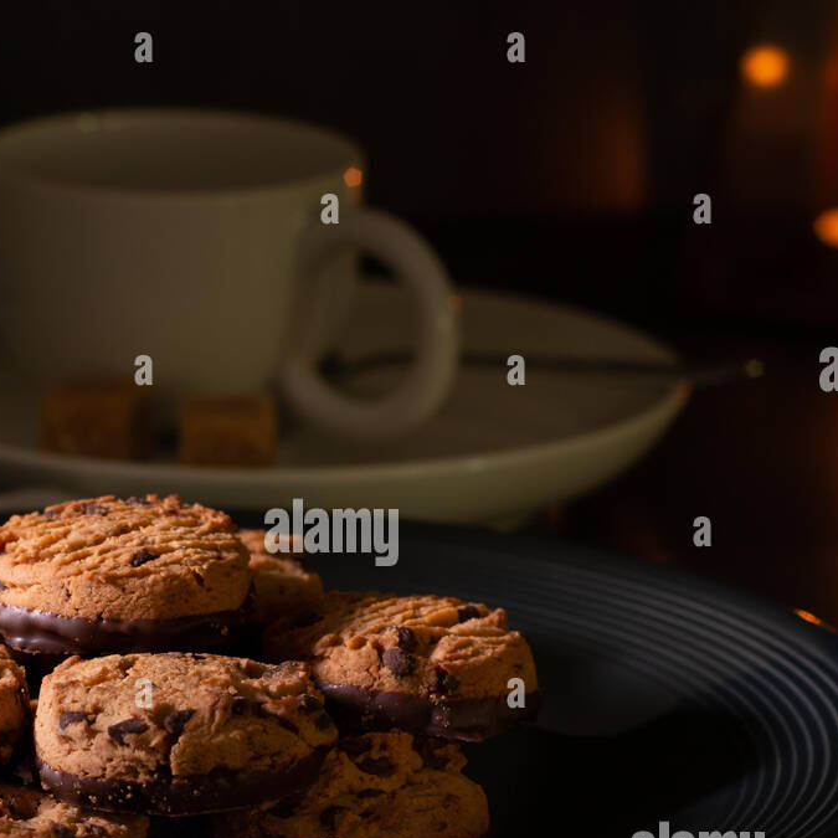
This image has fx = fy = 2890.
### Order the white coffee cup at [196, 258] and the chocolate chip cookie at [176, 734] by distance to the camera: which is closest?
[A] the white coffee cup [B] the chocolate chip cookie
B

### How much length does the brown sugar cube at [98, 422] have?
2.1 centimetres

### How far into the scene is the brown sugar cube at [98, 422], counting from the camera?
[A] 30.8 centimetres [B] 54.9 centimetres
B

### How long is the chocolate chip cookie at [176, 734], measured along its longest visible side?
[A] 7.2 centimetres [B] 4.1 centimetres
B

